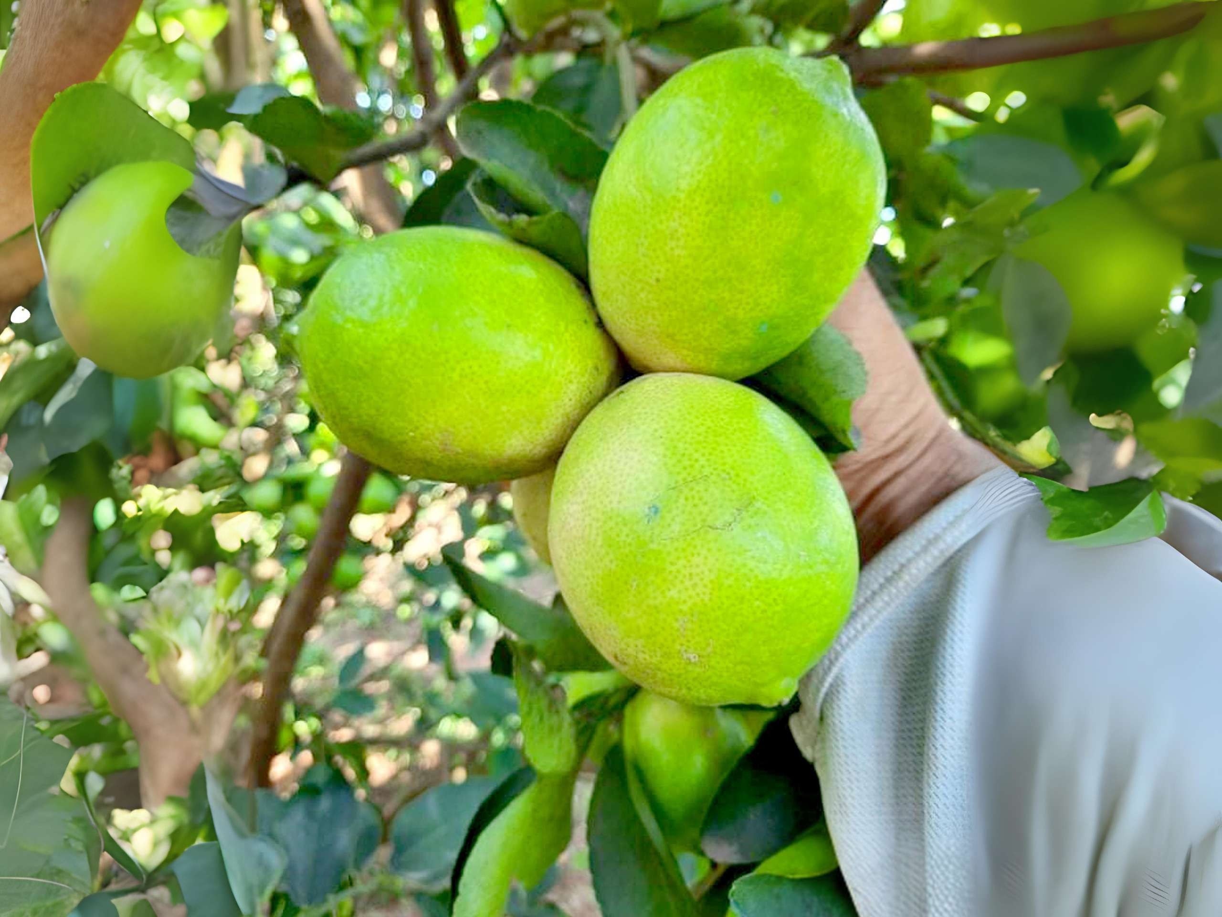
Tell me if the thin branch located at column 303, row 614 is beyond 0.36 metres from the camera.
yes

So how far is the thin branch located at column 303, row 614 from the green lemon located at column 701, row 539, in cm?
roughly 34.6 centimetres

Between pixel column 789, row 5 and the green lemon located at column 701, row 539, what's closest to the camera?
the green lemon located at column 701, row 539

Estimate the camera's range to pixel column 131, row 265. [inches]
roughly 12.0 inches

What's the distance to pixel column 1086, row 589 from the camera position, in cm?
roughly 29.1 centimetres

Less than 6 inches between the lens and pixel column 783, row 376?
no

